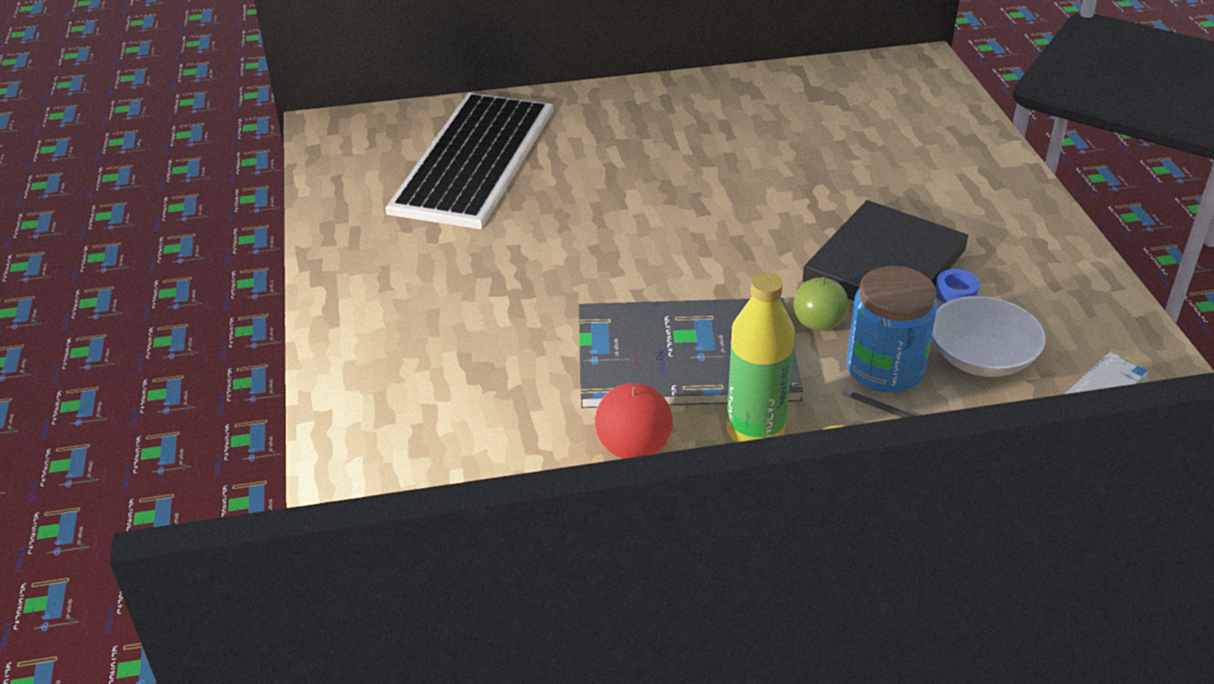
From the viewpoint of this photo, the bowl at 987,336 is 5 feet away.
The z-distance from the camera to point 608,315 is 5 feet.
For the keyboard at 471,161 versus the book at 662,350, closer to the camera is the book.
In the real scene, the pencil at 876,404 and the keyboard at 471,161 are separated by 2 feet, point to point.
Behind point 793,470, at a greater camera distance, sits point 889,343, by 2 feet.
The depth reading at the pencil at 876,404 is 5 feet.
